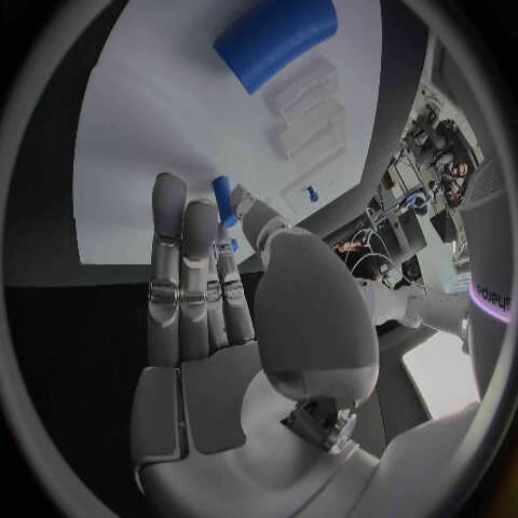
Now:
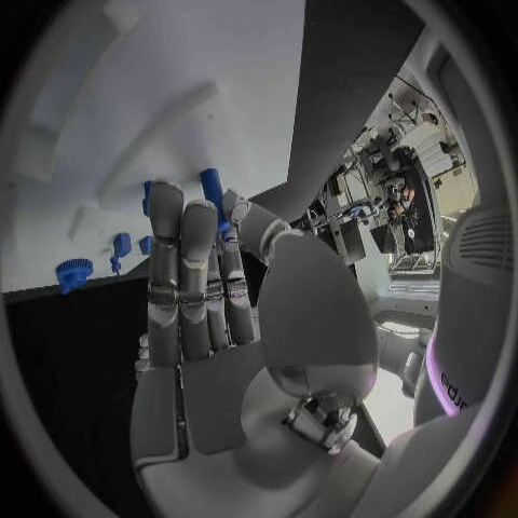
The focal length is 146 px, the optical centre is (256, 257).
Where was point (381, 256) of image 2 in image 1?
[443, 245]
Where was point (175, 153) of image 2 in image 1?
[322, 173]
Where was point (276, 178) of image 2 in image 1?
[355, 182]
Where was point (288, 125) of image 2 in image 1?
[364, 154]
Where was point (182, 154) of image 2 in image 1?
[324, 173]
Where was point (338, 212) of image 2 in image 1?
[394, 204]
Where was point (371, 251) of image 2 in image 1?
[433, 241]
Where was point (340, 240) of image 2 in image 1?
[400, 232]
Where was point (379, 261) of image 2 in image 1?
[441, 251]
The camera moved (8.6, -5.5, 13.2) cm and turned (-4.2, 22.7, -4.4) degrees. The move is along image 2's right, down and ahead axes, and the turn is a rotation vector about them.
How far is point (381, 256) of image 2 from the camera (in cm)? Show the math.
Same point in image 1: (443, 245)
Lens distortion: too large to triangulate
Estimated depth ≈ 248.7 cm
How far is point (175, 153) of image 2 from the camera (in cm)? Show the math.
Same point in image 1: (322, 173)
Lens distortion: too large to triangulate
Estimated depth ≈ 8.4 cm
